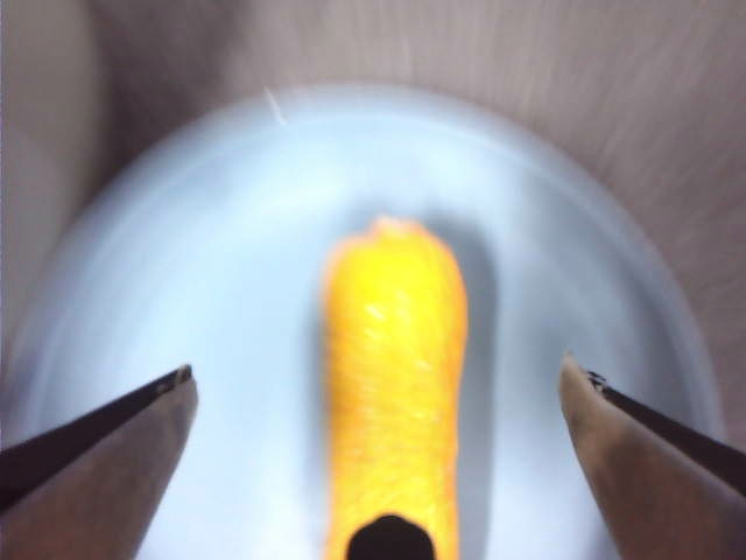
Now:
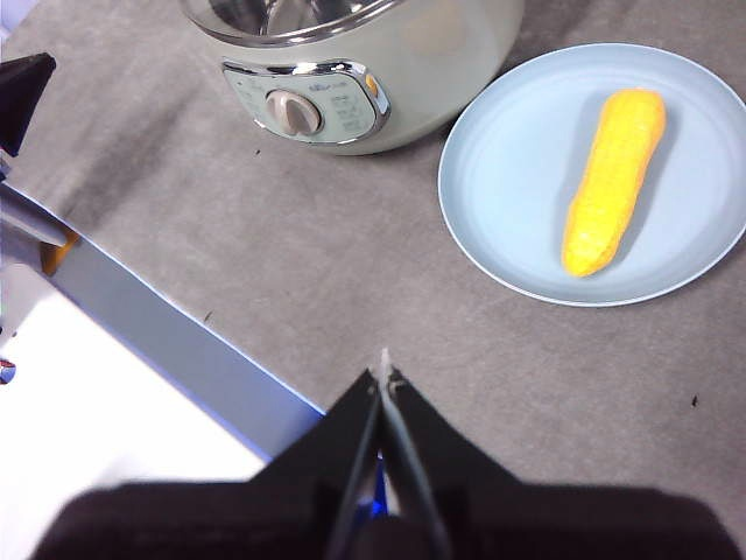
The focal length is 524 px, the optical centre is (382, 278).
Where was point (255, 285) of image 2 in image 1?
out of view
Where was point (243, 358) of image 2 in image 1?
out of view
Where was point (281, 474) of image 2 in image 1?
on the gripper
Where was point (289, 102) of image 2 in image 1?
out of view
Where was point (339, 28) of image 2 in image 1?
out of view
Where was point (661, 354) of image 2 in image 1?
out of view
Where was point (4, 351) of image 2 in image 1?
out of view
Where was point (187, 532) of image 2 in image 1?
on the gripper
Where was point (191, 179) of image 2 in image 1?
out of view
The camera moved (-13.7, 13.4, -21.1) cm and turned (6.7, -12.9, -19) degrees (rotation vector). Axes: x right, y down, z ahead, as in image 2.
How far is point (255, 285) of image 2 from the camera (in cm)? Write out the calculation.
Same point in image 1: out of view, so can't triangulate
Estimated depth ≈ 42.6 cm
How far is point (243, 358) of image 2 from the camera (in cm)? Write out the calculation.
Same point in image 1: out of view, so can't triangulate
Estimated depth ≈ 40.9 cm
